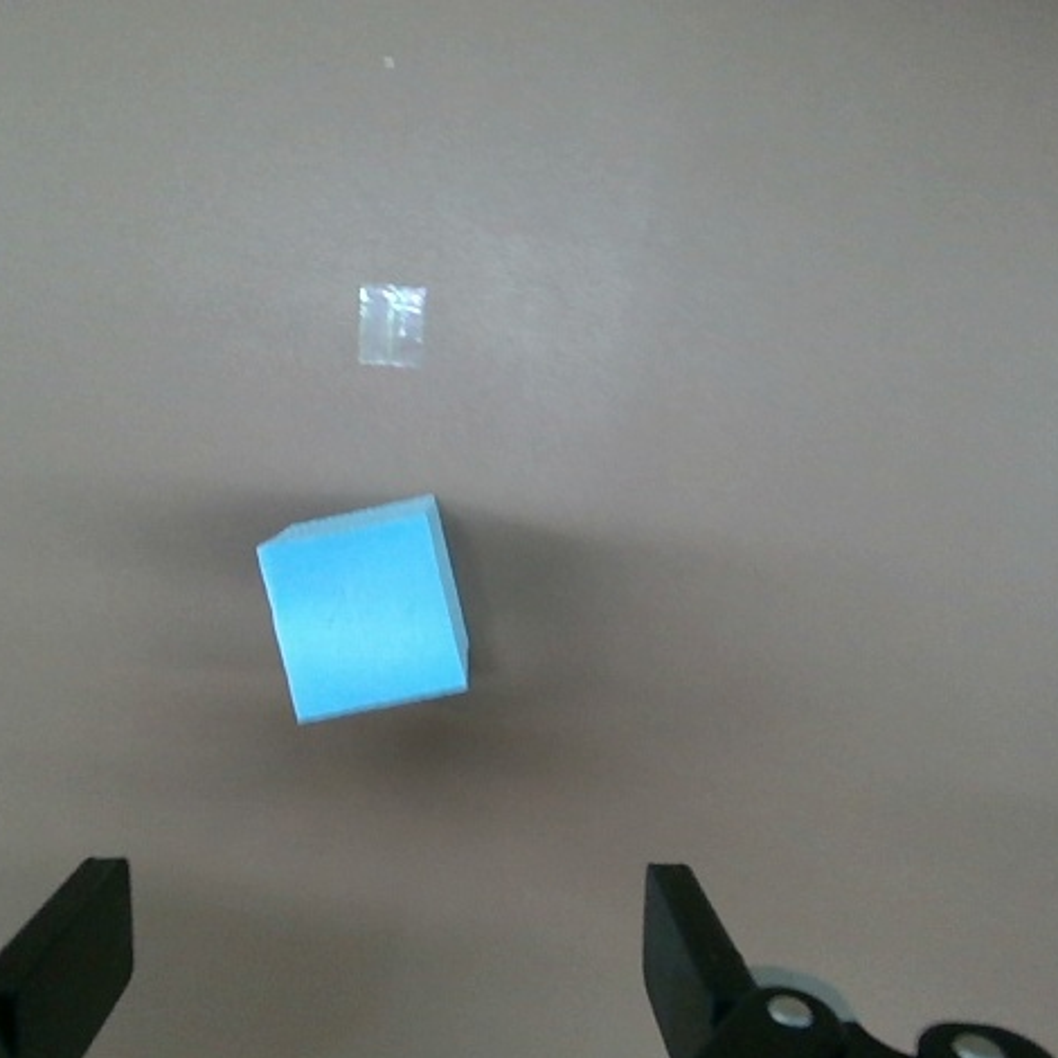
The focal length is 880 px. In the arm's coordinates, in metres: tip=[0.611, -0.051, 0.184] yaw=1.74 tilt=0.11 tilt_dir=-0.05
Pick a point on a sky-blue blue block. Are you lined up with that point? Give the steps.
Sky-blue blue block: pixel (372, 631)
Where the gripper would land: (424, 659)
Offset right in the picture ~ -0.017 m
Offset up in the picture ~ 0.009 m
Picture right, in the arm's axes = (cos(yaw), sin(yaw)) = (cos(1.74), sin(1.74)) = (-0.168, 0.986)
Picture up, in the arm's axes = (-sin(yaw), cos(yaw)) = (-0.986, -0.168)
Move = offset right * picture right + offset up * picture up = -0.017 * (-0.168, 0.986) + 0.009 * (-0.986, -0.168) = (-0.006, -0.018) m
Goal = tip + move = (0.611, -0.051) + (-0.006, -0.018) = (0.605, -0.069) m
Length of the move = sqrt((-0.006)**2 + (-0.018)**2) = 0.019 m
Lined up (within 0.02 m)? 0.019 < 0.02, so yes
